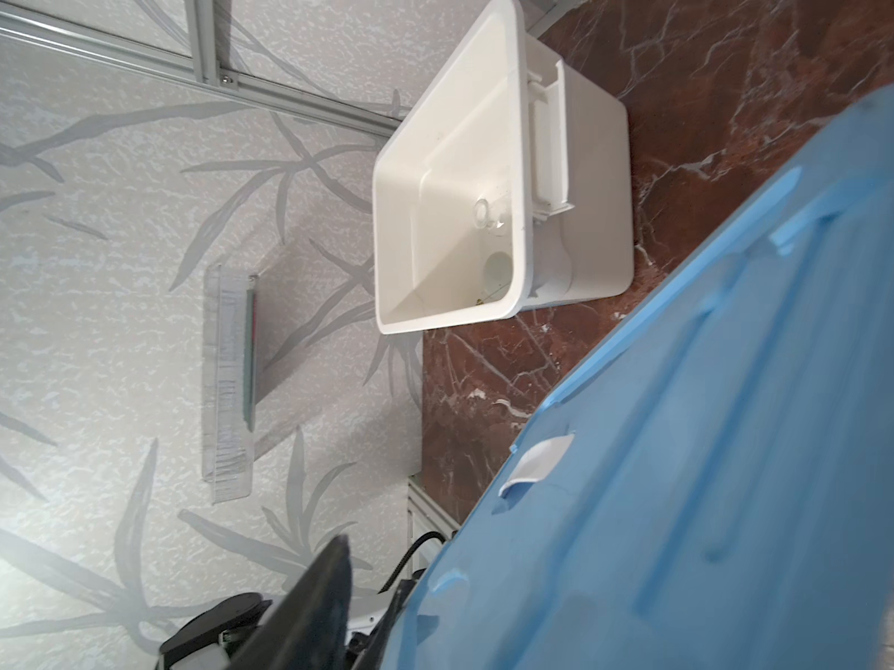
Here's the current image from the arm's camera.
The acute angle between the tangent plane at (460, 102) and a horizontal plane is 87°.
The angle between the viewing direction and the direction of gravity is 61°.
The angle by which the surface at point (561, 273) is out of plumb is 7°.
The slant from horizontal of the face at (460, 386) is 0°.
